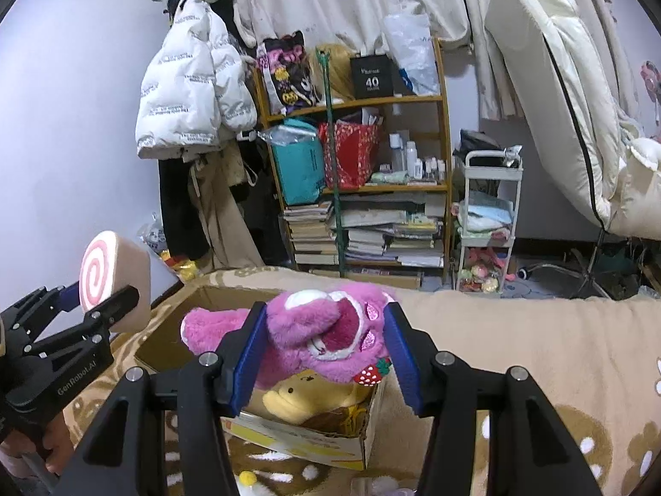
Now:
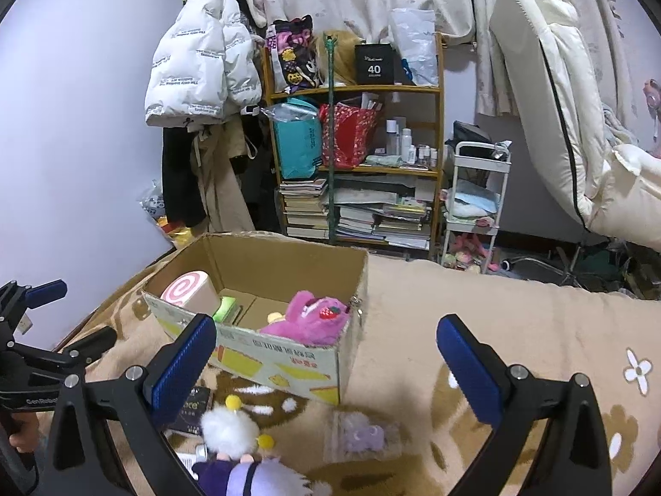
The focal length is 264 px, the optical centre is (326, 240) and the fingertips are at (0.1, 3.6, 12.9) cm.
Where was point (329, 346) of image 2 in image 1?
[353, 434]
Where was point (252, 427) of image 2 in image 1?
out of view
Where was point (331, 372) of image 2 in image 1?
[355, 451]
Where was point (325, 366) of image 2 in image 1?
[349, 448]
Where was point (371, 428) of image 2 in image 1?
[401, 492]
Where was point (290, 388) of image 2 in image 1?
[310, 458]
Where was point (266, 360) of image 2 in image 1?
[280, 439]
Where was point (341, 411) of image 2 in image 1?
[368, 477]
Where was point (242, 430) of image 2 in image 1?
out of view
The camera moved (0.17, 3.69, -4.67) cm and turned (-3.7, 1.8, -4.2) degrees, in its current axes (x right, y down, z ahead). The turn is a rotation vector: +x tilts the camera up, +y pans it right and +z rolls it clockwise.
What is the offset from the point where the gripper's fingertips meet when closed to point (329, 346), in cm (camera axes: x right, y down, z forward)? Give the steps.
Same point in image 1: (353, 434)
Lens distortion: too large to triangulate
Estimated depth ≈ 18.9 cm
Right of the camera ≈ 0.2 cm
Down from the camera ≈ 8.1 cm
Offset = (right, down, depth) − fingertips = (0.2, 8.1, 18.9) − (0.1, 3.6, 12.9) = (0.1, 4.5, 6.0) cm
Between the fingers? no
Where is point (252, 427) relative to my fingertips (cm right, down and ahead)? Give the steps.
Same point in image 1: out of view, so can't triangulate
Estimated depth ≈ 20.7 cm
Right of the camera ≈ -7.3 cm
Down from the camera ≈ 18.7 cm
Offset = (right, down, depth) − fingertips = (-7.3, 18.7, 20.7) − (0.1, 3.6, 12.9) = (-7.4, 15.1, 7.8) cm
Between the fingers? no
